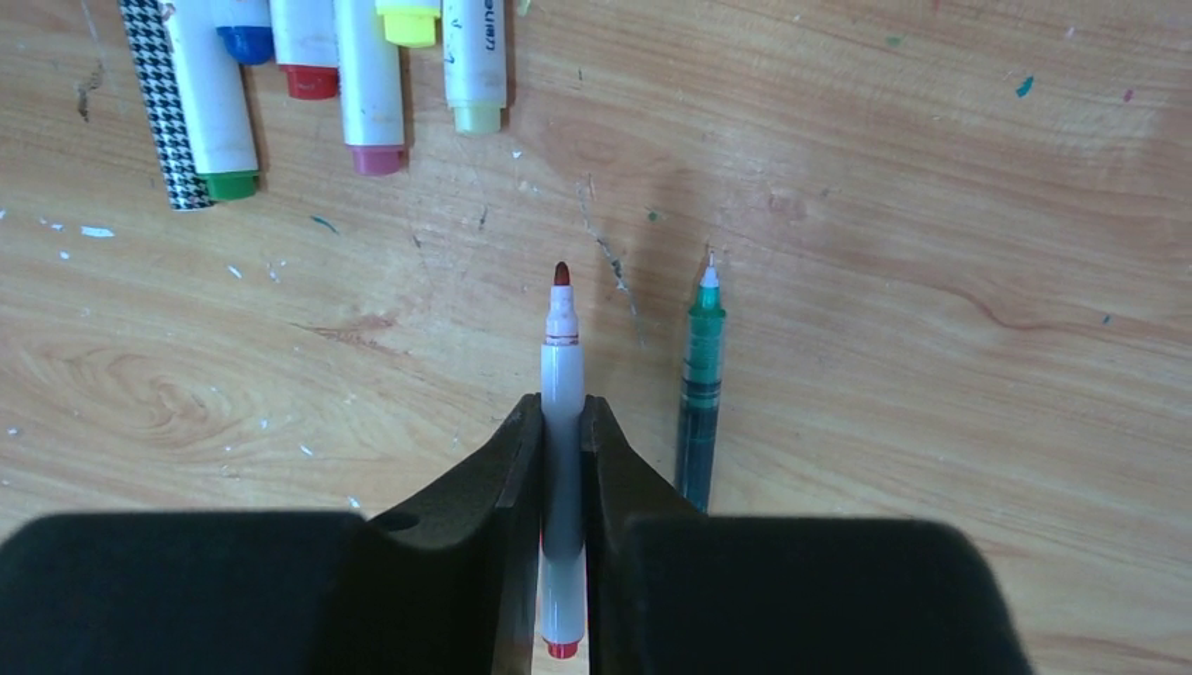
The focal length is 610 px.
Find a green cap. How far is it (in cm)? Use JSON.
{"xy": [234, 183], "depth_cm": 14.4}
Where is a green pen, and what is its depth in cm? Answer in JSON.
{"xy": [706, 315], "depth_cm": 14.3}
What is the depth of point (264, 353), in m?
0.17
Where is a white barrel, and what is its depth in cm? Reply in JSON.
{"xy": [461, 35], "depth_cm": 12.3}
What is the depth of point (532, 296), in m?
0.15
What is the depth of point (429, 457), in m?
0.17
